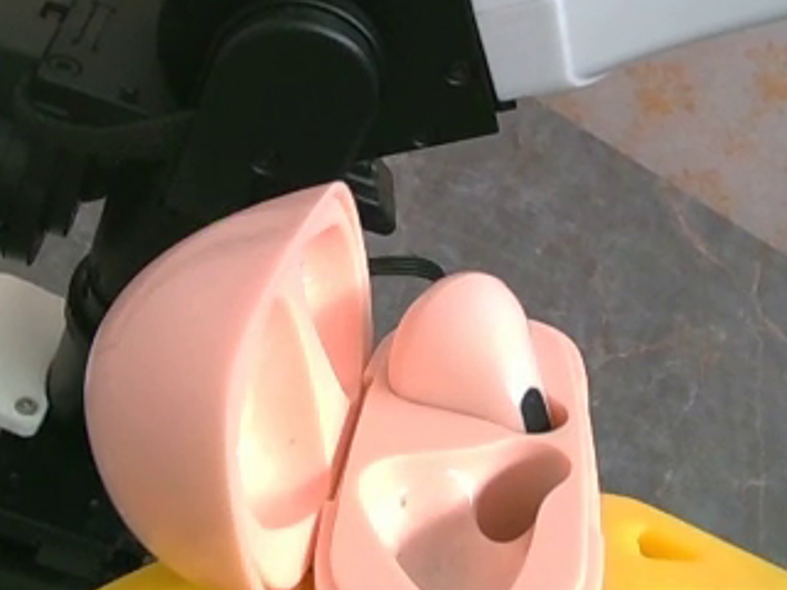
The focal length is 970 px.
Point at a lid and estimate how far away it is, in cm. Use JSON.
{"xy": [225, 397], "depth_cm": 5.9}
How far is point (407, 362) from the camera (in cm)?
8.5
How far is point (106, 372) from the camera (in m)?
0.066
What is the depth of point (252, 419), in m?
0.068
